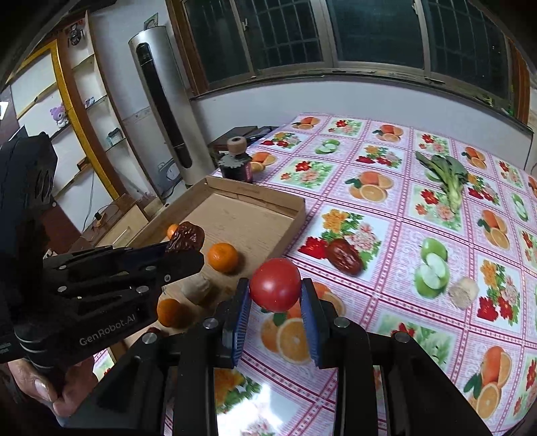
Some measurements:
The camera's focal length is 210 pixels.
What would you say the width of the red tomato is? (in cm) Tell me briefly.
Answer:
Approximately 2.8 cm.
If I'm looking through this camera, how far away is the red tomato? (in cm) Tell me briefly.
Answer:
Around 10.7 cm.
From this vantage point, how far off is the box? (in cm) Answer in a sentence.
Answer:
It's about 30.1 cm away.
